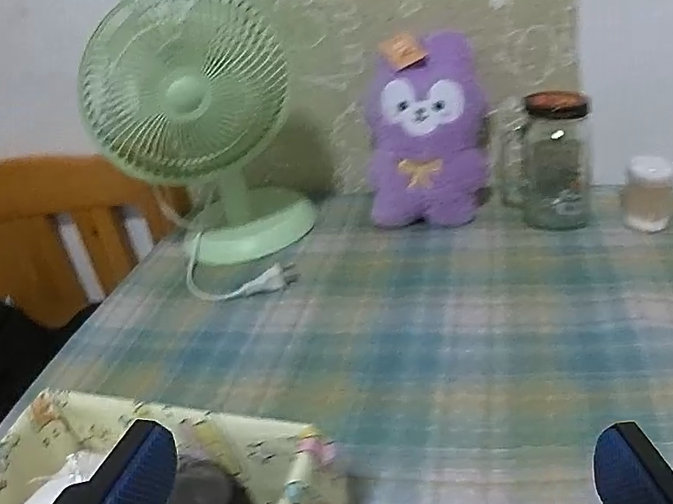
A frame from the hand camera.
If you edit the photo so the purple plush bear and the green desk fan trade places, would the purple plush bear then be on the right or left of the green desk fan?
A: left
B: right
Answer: A
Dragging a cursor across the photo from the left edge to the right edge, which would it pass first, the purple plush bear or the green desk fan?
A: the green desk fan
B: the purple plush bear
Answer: A
